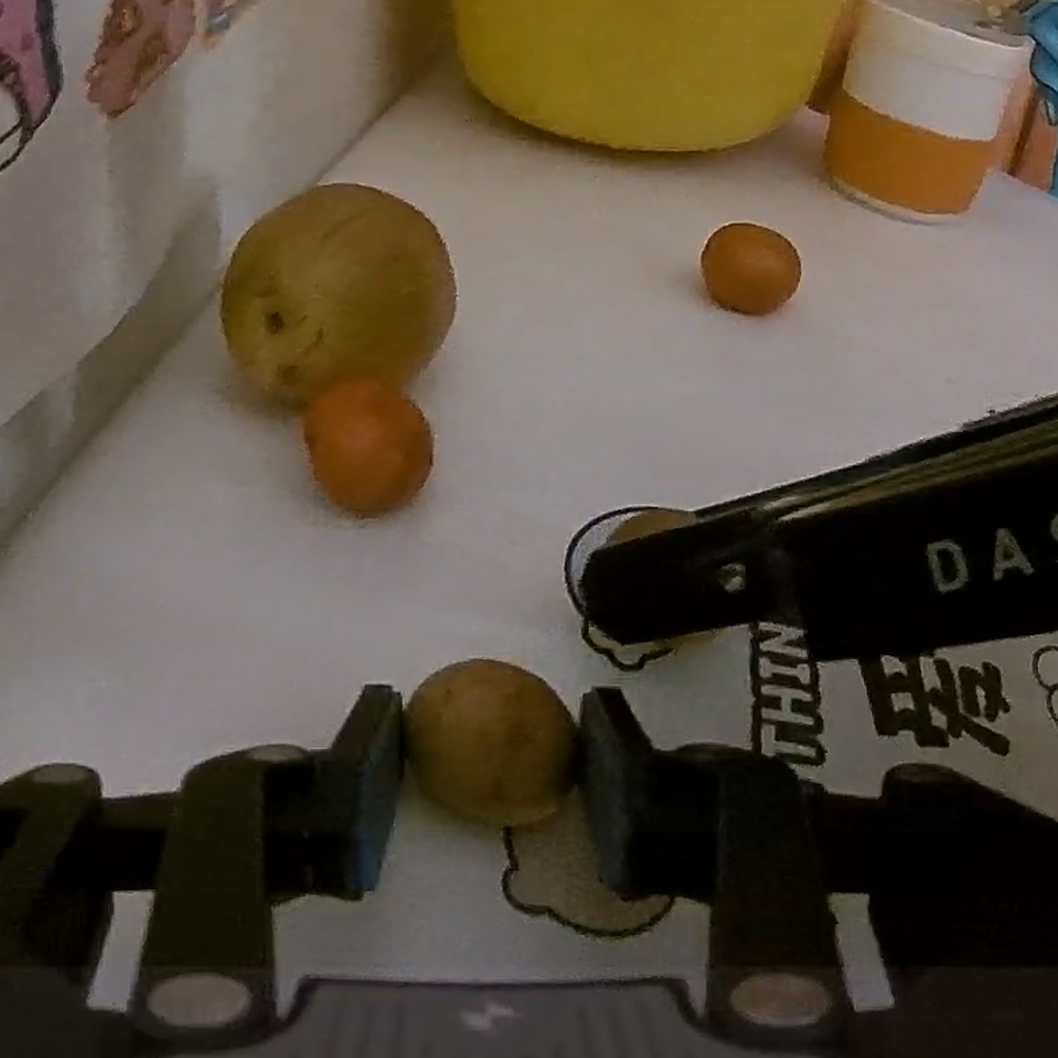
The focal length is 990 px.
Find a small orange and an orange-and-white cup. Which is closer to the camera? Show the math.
Small orange: at (365, 440), depth ~ 20.7 cm
Orange-and-white cup: at (931, 71), depth ~ 36.7 cm
Depths: 20.7 < 36.7
Closer to the camera: small orange
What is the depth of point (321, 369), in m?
0.220
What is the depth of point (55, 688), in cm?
16.7
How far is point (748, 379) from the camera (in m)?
0.284
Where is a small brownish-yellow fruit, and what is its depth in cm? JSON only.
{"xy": [492, 743], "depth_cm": 14.0}
